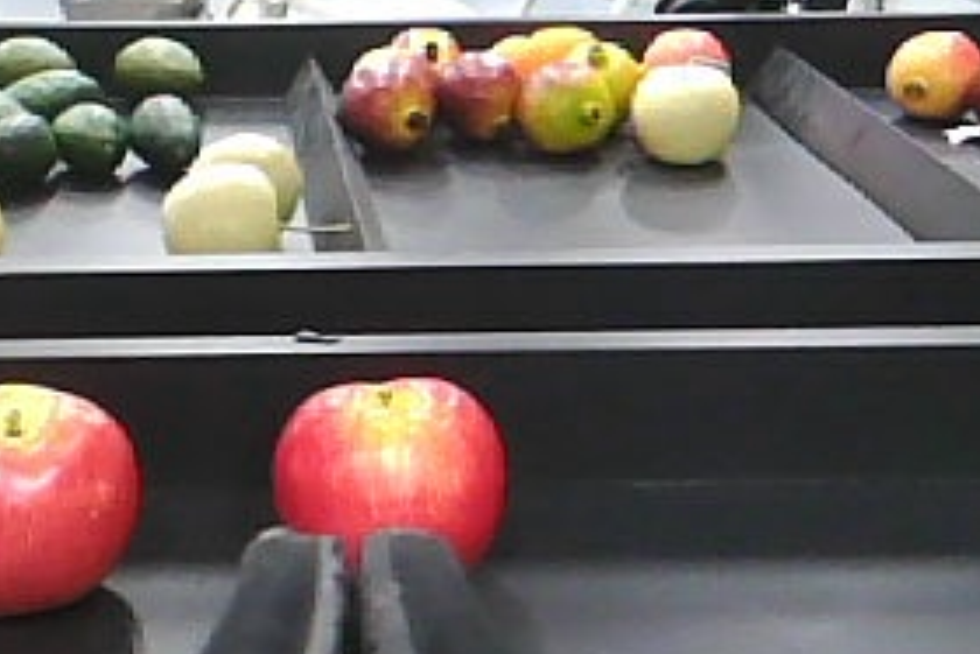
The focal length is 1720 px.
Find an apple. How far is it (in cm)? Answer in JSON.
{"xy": [22, 484], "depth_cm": 68.3}
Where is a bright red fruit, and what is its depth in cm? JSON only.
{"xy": [372, 456], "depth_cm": 69.7}
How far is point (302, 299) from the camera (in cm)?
91.6
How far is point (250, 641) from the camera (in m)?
0.098
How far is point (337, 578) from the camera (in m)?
0.108
